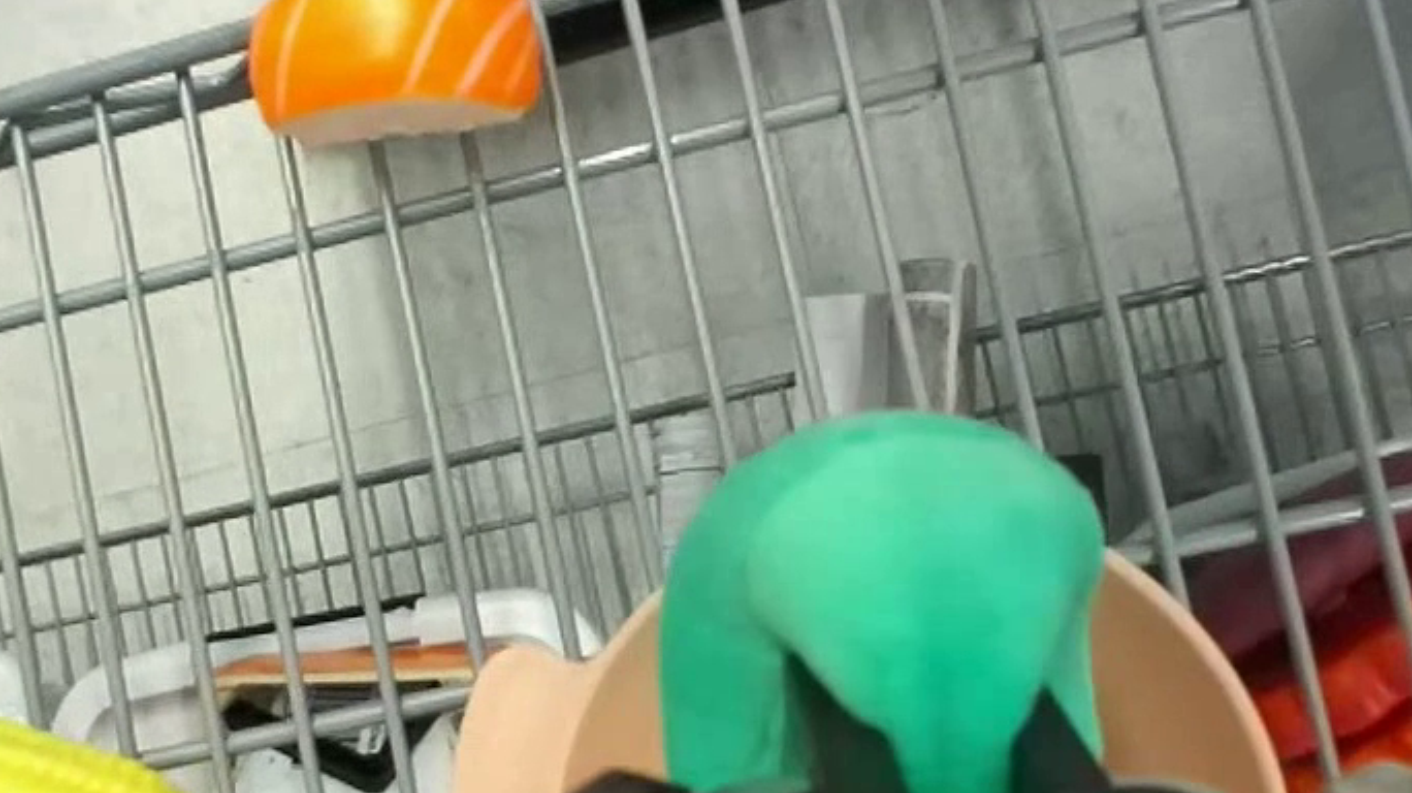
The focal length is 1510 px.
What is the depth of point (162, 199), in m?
1.13
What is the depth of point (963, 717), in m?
0.15
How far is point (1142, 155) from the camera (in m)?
1.01
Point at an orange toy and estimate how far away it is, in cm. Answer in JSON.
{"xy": [391, 46], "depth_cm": 28.9}
